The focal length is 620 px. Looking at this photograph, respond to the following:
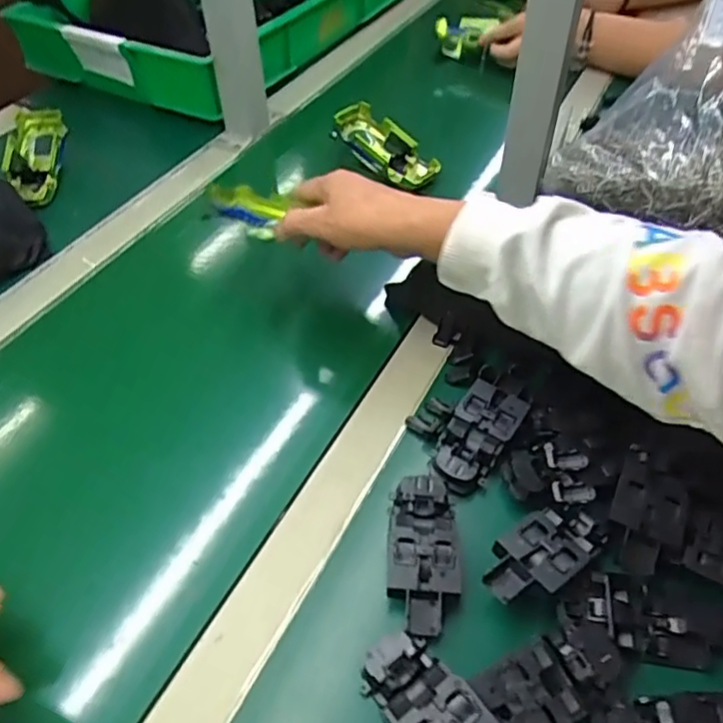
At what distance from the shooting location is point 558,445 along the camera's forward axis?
16.50 inches

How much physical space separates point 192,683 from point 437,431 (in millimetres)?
224

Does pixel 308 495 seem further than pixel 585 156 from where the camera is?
No

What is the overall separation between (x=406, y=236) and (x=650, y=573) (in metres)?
0.26

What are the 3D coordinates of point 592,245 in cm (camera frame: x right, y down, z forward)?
(14.3, -7.2, 38.2)

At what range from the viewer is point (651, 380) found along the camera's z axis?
38.3 cm

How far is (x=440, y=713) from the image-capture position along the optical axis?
0.32 m

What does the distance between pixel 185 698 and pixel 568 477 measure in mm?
264

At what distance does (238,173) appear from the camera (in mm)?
798

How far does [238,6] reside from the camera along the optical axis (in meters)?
0.66

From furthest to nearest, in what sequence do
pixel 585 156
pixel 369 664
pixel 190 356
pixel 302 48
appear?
pixel 302 48 → pixel 190 356 → pixel 585 156 → pixel 369 664

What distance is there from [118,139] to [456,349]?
64.5 centimetres

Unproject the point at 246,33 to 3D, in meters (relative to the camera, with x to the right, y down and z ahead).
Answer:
(-0.127, -0.362, 0.683)

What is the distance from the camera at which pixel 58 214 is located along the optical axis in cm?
69.4

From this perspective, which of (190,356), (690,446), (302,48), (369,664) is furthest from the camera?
(302,48)

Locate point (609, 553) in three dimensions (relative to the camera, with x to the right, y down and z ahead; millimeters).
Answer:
(151, 117, 378)

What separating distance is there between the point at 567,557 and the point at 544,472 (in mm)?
58

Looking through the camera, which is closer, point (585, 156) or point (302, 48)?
point (585, 156)

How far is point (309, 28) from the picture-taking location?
35.97 inches

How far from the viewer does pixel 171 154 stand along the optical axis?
0.85 meters

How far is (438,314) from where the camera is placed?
20.36 inches

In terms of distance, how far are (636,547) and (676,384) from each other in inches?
3.97
